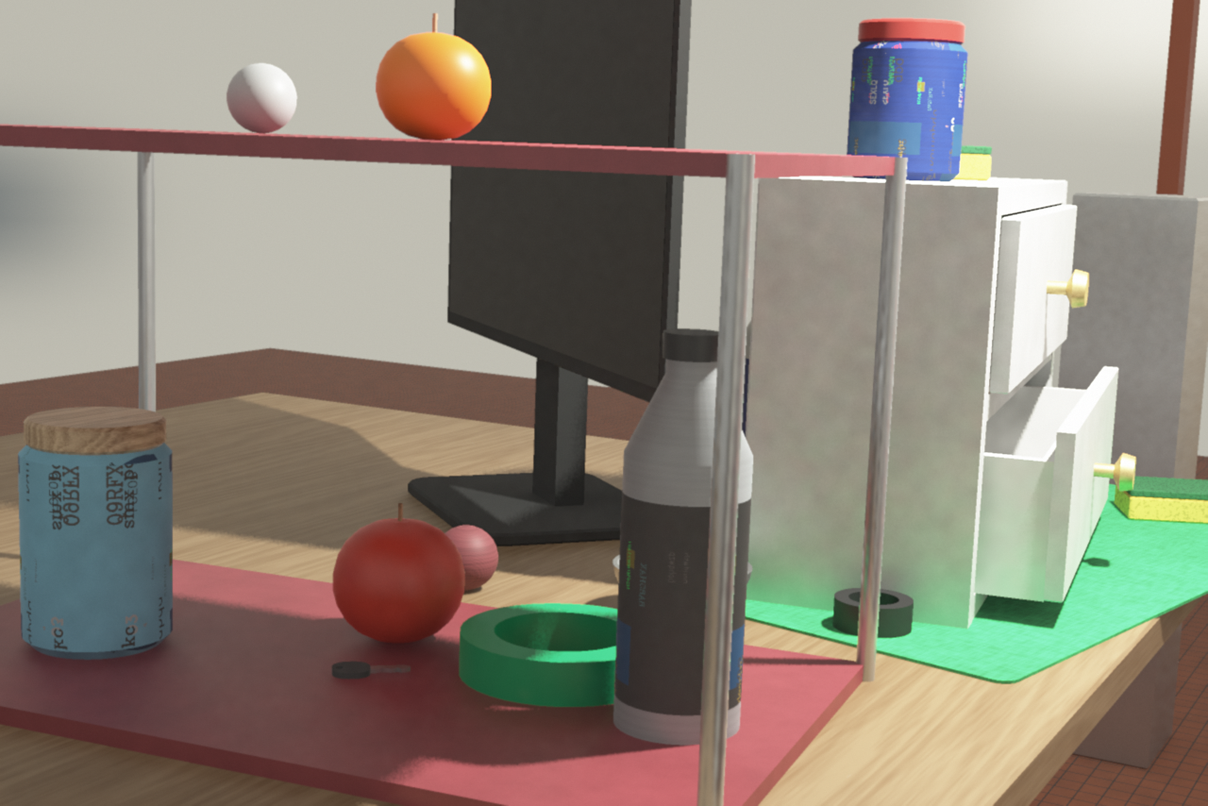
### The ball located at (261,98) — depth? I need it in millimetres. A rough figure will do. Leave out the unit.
958

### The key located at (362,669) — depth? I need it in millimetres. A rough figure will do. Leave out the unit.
919

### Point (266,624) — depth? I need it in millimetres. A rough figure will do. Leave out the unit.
1008

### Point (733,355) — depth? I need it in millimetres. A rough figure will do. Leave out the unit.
676

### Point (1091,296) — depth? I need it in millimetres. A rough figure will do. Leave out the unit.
2645

